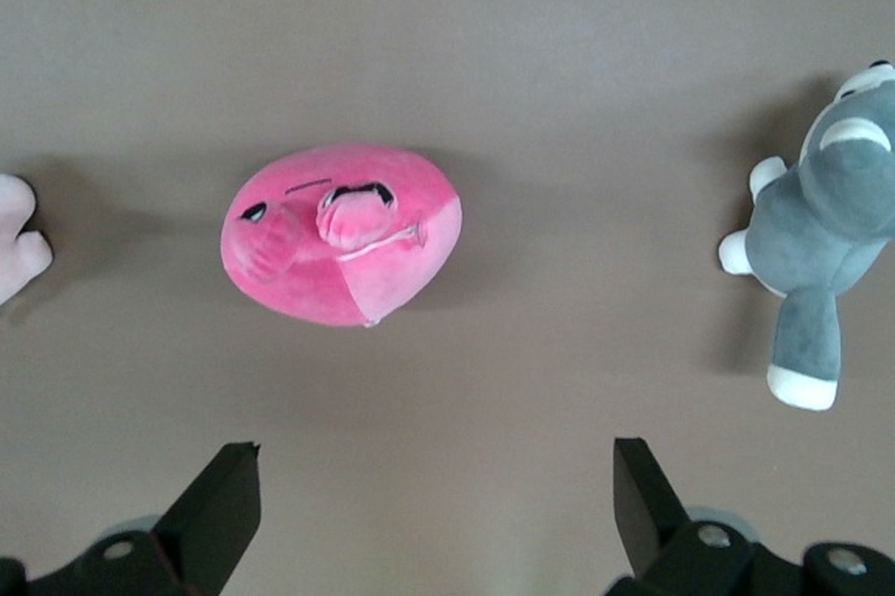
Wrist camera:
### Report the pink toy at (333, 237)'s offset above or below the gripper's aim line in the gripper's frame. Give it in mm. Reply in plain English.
The up/down offset of the pink toy at (333, 237) from the tool axis, in the gripper frame, is 32 mm up.

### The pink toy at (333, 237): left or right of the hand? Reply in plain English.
Compared with the jaws, the pink toy at (333, 237) is off to the left.

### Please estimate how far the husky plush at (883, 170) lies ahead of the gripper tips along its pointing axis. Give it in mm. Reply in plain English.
The husky plush at (883, 170) lies ahead of the gripper tips, along the gripper axis, by 243 mm.

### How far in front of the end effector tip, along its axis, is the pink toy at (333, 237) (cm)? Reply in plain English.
Along the tool axis, the pink toy at (333, 237) sits beyond the tool tip by 21.3 cm.

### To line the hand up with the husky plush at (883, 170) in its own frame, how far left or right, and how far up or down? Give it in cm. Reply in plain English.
The in-plane displacement from the gripper axis to the husky plush at (883, 170) amounts to 28.5 cm to the right and 7.3 cm up.

